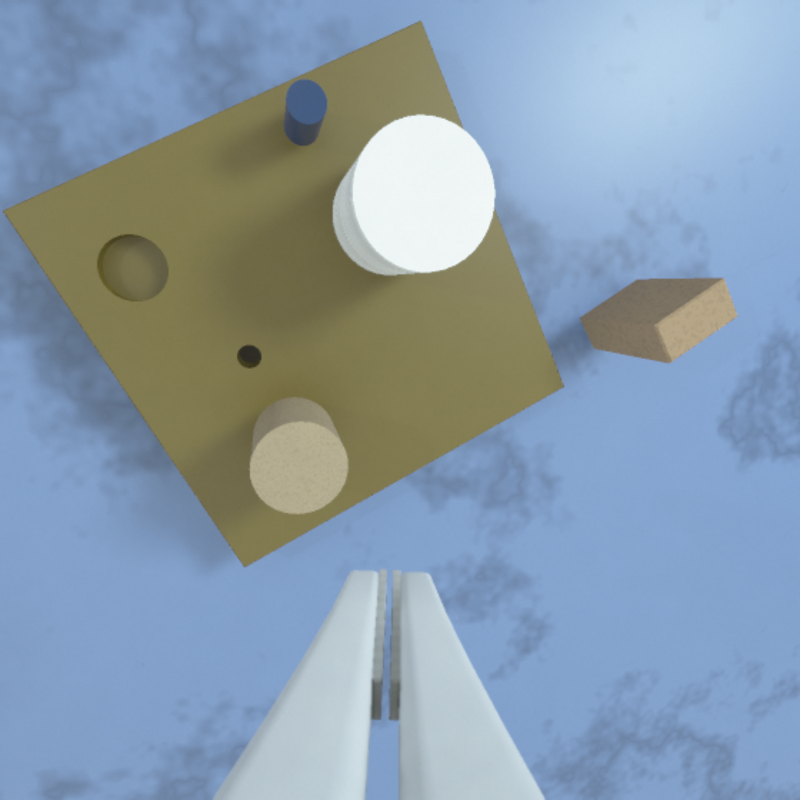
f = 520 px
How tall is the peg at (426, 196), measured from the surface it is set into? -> approx. 48 mm
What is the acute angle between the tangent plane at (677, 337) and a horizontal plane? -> approx. 0°
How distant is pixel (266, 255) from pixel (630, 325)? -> approx. 143 mm
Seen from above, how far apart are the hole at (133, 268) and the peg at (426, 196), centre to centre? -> approx. 91 mm
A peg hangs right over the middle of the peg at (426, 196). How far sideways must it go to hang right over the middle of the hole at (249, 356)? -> approx. 73 mm
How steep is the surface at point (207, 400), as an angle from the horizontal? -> approx. 0°
